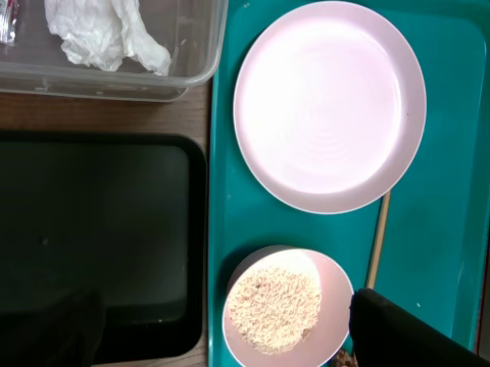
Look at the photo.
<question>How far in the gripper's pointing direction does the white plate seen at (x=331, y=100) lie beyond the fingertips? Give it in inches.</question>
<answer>9.6</answer>
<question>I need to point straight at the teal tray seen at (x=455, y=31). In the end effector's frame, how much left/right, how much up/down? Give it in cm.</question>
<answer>right by 22.8; up by 6.6</answer>
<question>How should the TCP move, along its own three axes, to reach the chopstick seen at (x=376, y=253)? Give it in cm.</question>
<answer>right by 15.4; down by 14.3; forward by 20.7</answer>
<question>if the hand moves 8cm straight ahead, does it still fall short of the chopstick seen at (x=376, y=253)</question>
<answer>yes</answer>
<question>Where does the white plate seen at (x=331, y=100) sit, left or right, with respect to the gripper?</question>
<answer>right</answer>
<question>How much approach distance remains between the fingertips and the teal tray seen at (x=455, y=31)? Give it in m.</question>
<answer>0.294</answer>
